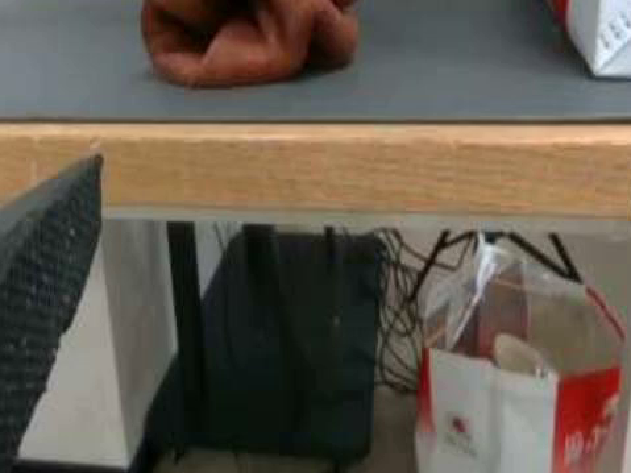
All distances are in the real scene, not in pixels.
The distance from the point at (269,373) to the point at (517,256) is 51.9cm.
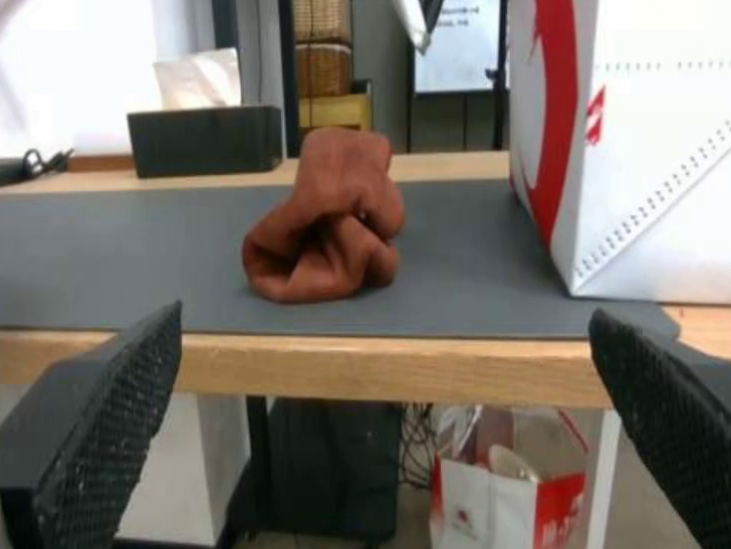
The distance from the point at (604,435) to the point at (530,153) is 66.5cm.
